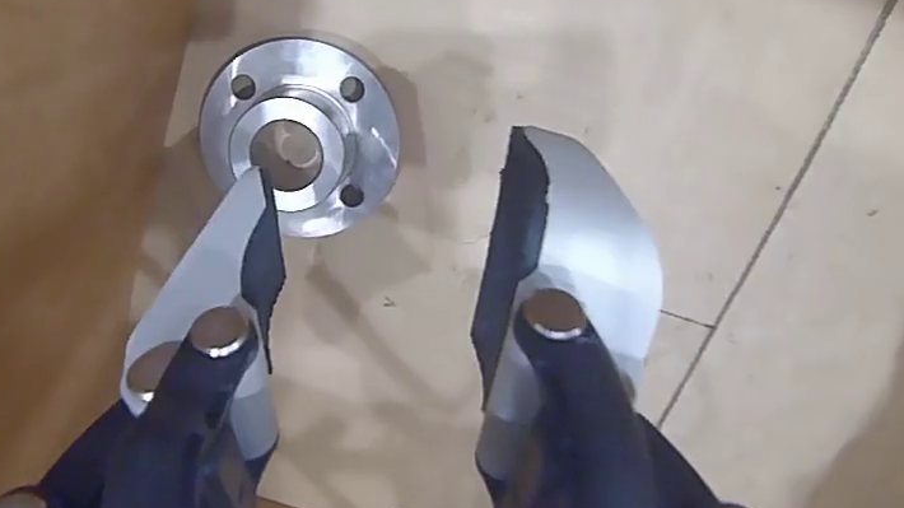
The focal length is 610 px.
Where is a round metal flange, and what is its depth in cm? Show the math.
Pixel: (299, 110)
Opposite edges: (217, 74), (389, 190)
Size in pixels = √((389 − 217)² + (190 − 74)²) = 207 px
True size ≈ 5.6 cm
Depth = focal length × true size ÷ size in pixels = 610 × 5.6 ÷ 207 = 16.5 cm
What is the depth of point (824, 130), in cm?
16.5
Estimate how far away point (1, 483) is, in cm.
13.9
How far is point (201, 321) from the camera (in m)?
0.088
